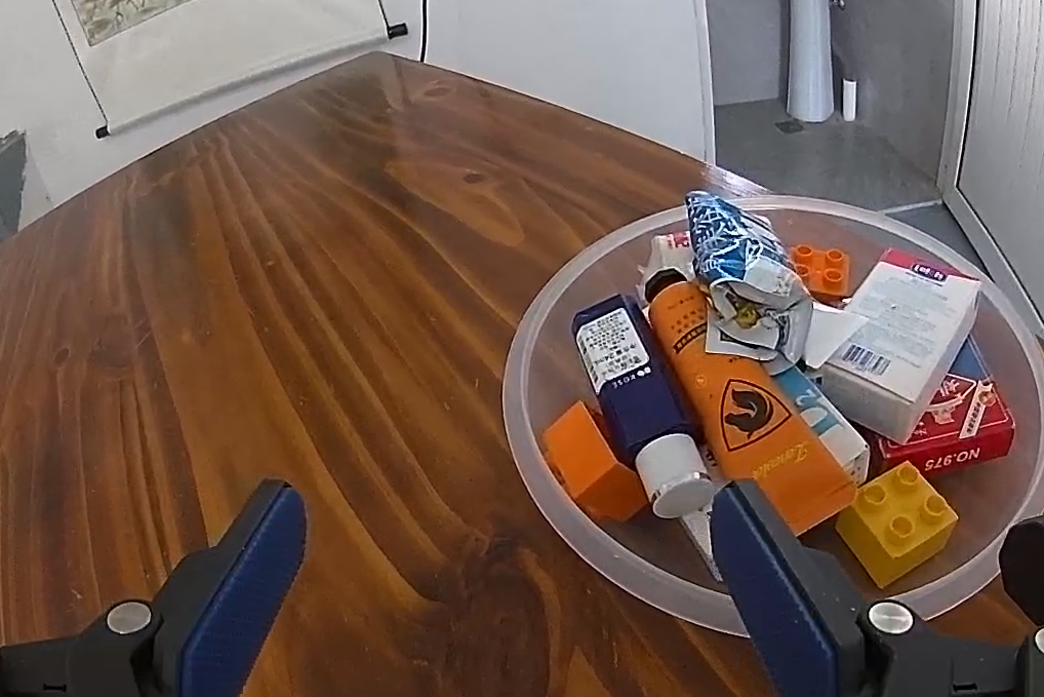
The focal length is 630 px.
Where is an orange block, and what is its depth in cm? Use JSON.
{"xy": [586, 457], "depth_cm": 20.4}
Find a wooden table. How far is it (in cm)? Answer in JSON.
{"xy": [185, 334], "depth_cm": 37.5}
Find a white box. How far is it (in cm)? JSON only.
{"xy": [904, 334], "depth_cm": 19.7}
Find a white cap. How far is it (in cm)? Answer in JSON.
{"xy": [675, 475], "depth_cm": 18.3}
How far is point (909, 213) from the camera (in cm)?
151.3
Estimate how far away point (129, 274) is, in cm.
46.3
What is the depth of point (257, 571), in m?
0.089
